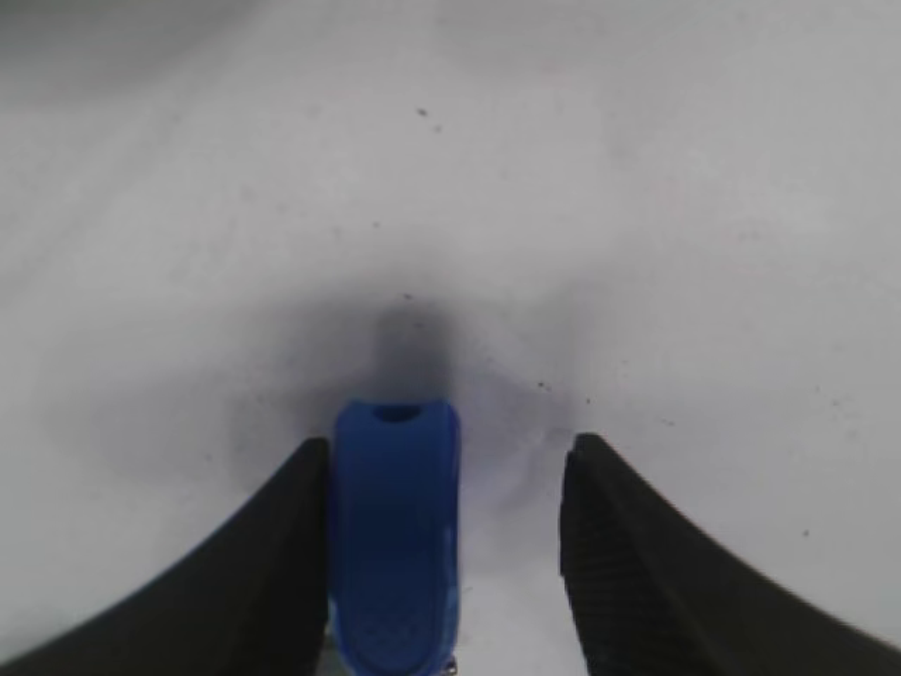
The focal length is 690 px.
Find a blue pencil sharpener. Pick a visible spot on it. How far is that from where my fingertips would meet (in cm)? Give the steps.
Where the fingertips would meet: at (446, 457), depth ≈ 12.1 cm
Blue pencil sharpener: at (396, 454), depth ≈ 10.1 cm
Ahead = object depth - fingertip depth = 10.1 - 12.1 = -2.0 cm
Right of the fingertips ≈ -0.7 cm
Down from the fingertips ≈ -0.5 cm
Total distance = sqrt(ahead^2 + right^2 + down^2) = sqrt((-2.0)^2 + (-0.7)^2 + (-0.5)^2) = 2.2 cm
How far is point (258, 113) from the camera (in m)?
0.113
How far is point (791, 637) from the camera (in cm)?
6.4
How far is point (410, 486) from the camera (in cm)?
10.0
